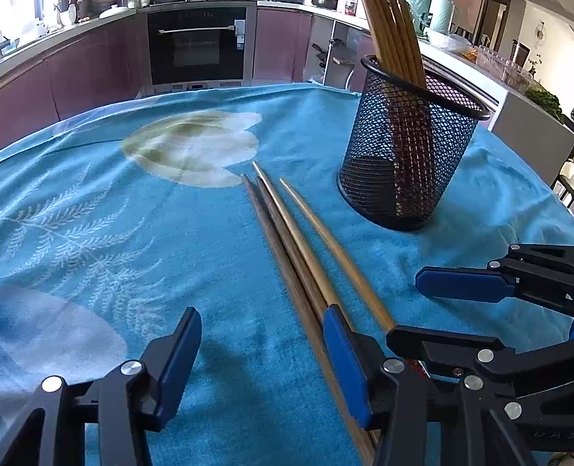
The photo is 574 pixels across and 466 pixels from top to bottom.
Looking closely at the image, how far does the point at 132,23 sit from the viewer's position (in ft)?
4.68

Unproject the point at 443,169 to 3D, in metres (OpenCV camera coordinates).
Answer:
(0.100, -0.040, 0.158)

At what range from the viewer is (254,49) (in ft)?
6.26

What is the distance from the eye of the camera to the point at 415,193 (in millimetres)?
170

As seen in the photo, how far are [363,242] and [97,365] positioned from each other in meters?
0.17

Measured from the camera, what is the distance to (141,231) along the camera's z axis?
0.16m

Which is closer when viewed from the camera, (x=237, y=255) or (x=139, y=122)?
(x=237, y=255)

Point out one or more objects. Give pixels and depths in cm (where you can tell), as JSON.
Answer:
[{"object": "oven", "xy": [196, 45], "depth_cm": 178.8}, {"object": "blue floral cloth", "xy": [74, 228], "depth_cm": 15.0}, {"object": "black mesh cup", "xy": [407, 150]}]

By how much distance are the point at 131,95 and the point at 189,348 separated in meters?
2.22

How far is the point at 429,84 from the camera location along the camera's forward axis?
6.99 inches

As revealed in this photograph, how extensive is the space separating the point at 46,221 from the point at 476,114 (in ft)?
0.92

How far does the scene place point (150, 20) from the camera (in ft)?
4.93

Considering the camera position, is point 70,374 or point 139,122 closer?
point 70,374

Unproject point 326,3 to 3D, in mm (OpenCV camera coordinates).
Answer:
(322, -1601, 1504)

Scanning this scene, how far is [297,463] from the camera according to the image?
8.9 cm

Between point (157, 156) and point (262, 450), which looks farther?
point (157, 156)

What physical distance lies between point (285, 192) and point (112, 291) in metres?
0.13

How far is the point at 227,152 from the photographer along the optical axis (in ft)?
0.73
